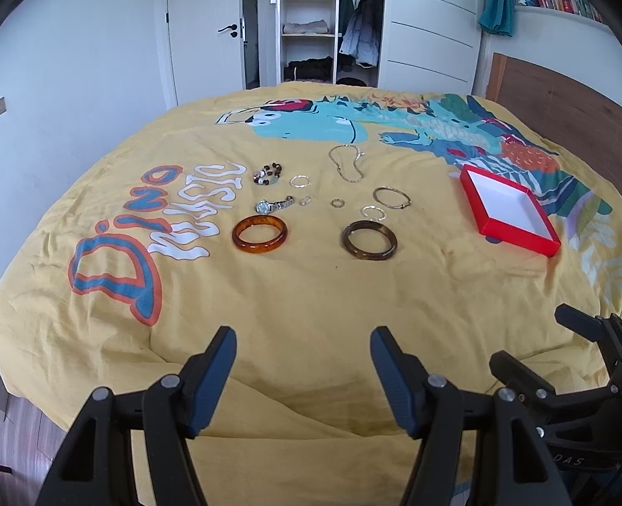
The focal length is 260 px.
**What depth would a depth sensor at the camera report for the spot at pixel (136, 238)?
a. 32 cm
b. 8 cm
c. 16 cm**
a

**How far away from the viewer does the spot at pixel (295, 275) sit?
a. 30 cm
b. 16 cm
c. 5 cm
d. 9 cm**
a

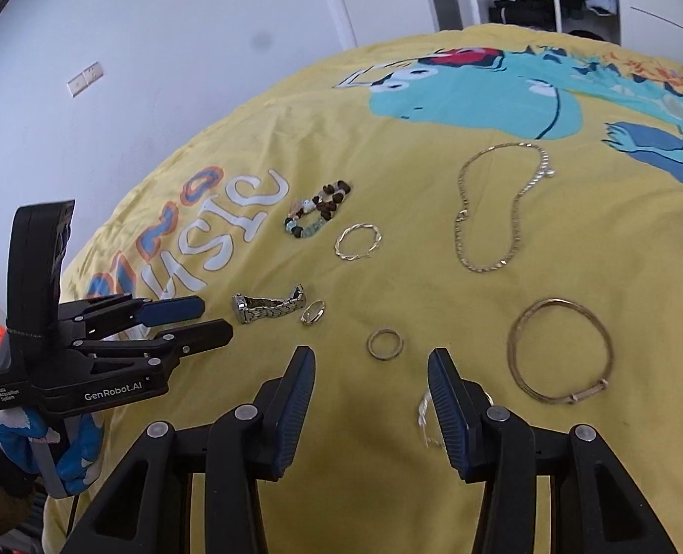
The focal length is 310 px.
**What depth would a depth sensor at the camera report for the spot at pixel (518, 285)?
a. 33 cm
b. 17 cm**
b

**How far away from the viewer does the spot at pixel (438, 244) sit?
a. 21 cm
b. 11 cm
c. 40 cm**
a

